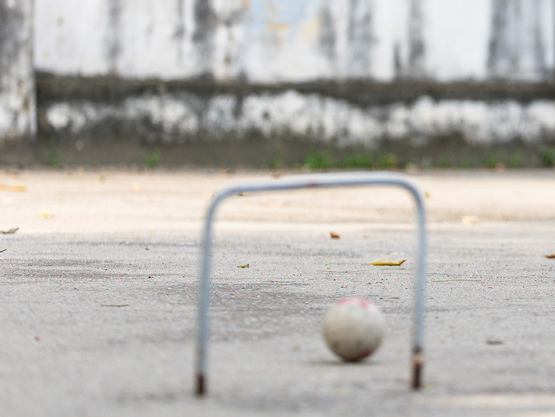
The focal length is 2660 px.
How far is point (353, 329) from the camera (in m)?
4.957
